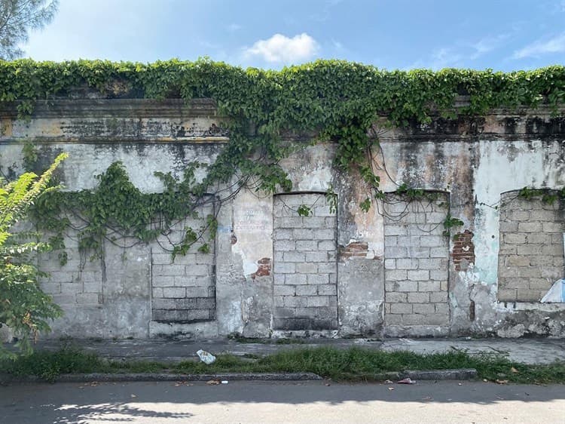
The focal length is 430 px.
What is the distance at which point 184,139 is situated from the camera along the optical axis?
7.28 meters

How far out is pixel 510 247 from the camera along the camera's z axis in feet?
24.5

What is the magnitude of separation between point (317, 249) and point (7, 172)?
5.51 meters

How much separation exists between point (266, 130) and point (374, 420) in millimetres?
4482

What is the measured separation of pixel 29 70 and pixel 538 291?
368 inches

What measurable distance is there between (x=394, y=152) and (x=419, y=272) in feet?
7.07

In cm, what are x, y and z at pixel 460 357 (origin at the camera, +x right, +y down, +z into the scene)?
(251, 205, 600)

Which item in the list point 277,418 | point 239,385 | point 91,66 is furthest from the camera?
point 91,66

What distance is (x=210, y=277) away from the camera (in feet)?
24.3

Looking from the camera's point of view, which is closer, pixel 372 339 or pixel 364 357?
pixel 364 357

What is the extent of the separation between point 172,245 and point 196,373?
2.44 m

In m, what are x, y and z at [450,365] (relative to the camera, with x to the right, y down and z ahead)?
(2.30, 2.10, 5.83)

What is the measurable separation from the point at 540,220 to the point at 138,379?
7014 mm

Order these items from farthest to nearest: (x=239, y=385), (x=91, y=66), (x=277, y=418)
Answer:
1. (x=91, y=66)
2. (x=239, y=385)
3. (x=277, y=418)

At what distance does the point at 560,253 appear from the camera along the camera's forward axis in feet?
24.6

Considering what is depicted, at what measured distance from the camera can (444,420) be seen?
448 cm

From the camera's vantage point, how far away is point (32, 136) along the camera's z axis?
287 inches

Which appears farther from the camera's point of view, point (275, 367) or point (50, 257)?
point (50, 257)

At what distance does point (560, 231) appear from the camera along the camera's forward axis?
750 cm

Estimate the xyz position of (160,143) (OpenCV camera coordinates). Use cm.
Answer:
(-209, -117, 732)

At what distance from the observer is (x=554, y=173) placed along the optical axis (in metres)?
7.41

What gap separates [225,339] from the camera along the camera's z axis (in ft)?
23.9

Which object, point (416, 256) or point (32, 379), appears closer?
point (32, 379)
